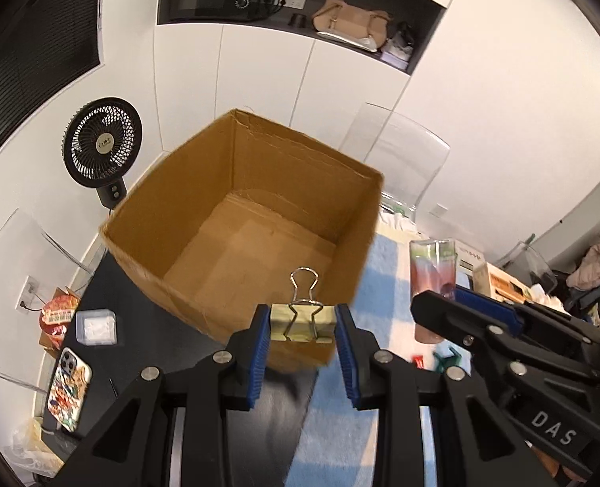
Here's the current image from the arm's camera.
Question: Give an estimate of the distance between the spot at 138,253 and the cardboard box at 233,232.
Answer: 20.5 cm

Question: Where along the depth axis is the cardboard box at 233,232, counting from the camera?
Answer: 46.0 cm

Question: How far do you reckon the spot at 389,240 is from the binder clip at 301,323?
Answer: 49.7 cm

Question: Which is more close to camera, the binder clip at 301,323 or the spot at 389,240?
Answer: the binder clip at 301,323

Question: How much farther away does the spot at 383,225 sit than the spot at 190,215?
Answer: 58.1 cm

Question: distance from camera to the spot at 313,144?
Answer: 34.9 cm

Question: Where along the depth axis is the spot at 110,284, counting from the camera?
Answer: 35.3 cm

